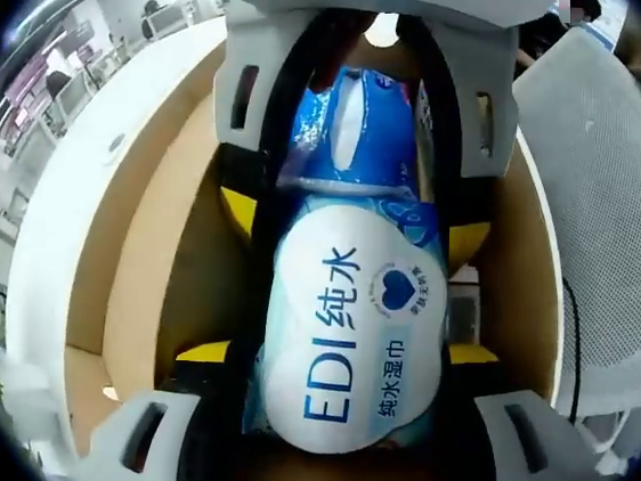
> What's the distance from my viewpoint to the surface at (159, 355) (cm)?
7.0 cm
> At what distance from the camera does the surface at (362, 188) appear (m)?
0.126 m
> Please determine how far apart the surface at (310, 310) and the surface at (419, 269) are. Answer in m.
0.050 m
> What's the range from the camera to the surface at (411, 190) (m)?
0.129 m
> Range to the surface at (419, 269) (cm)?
9.9 cm
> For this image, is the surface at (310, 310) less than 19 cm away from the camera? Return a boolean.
True
